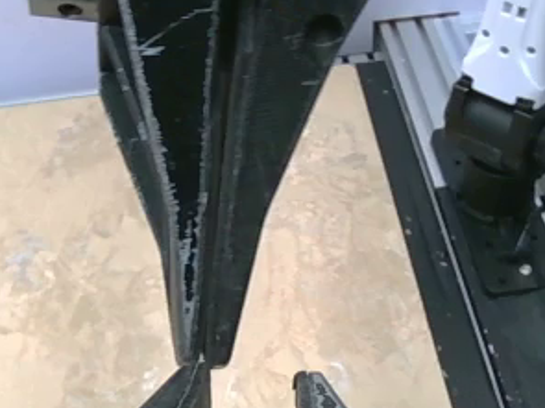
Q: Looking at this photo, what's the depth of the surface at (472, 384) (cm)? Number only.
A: 53.7
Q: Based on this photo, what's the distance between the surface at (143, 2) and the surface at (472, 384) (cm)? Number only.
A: 47.8
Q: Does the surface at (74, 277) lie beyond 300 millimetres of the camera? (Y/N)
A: Y
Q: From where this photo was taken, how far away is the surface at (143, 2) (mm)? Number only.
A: 127
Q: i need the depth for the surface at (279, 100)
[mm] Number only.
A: 139
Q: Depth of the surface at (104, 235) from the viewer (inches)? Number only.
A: 26.4
